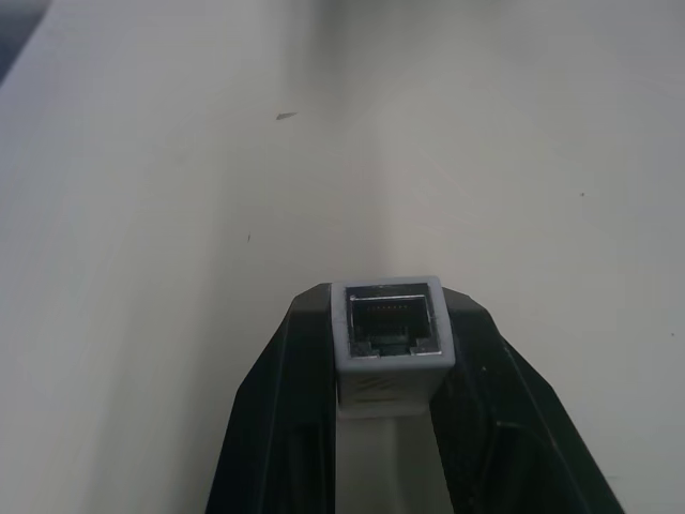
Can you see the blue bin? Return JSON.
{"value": false}

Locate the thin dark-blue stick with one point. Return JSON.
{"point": null}

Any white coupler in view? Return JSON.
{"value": true}

